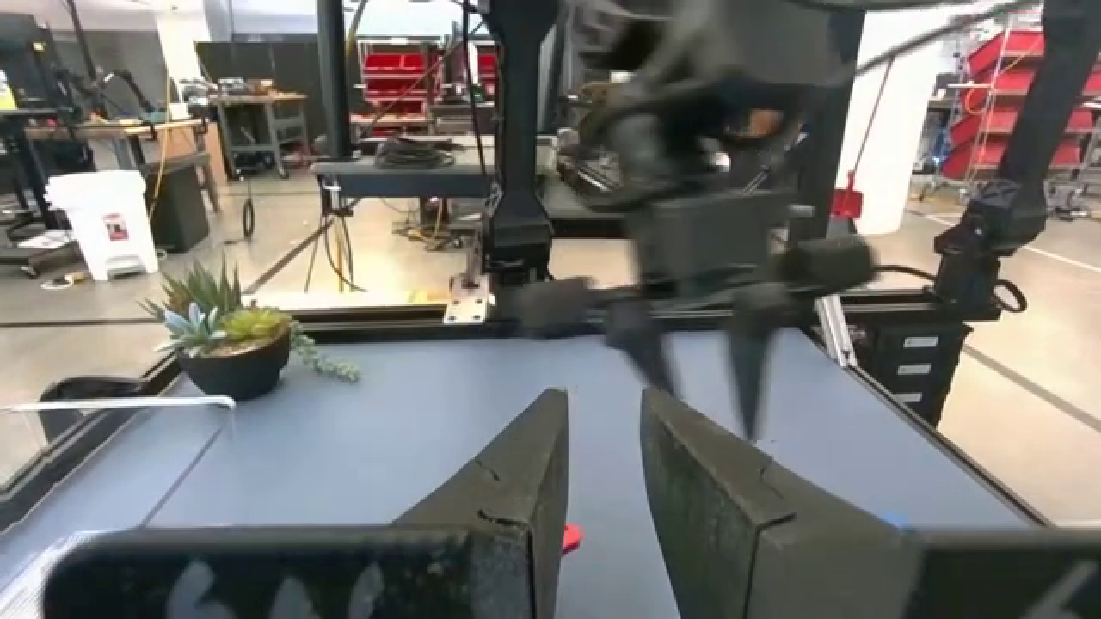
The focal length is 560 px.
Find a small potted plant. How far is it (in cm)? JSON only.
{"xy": [231, 343], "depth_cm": 51.7}
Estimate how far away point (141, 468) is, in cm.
44.9
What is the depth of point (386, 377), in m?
0.589
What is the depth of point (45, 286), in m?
3.270
